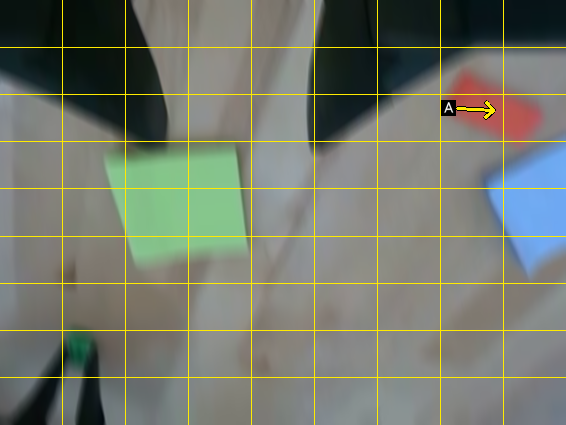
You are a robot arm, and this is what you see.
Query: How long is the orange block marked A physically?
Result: ~5.1 cm
